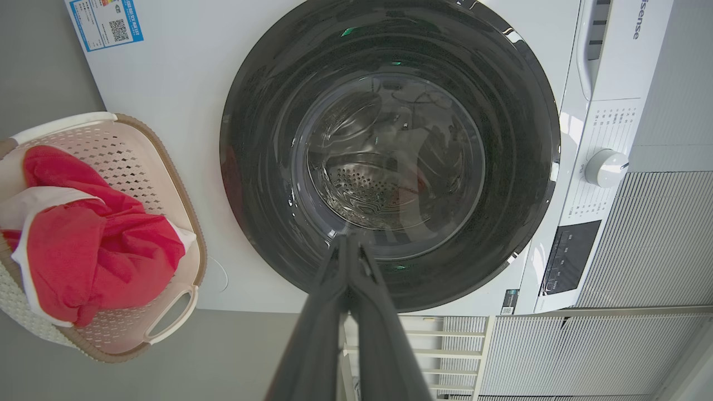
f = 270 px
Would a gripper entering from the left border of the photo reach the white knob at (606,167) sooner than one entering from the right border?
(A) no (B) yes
(A)
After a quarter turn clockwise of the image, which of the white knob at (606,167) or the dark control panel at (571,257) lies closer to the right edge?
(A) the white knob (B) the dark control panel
(A)
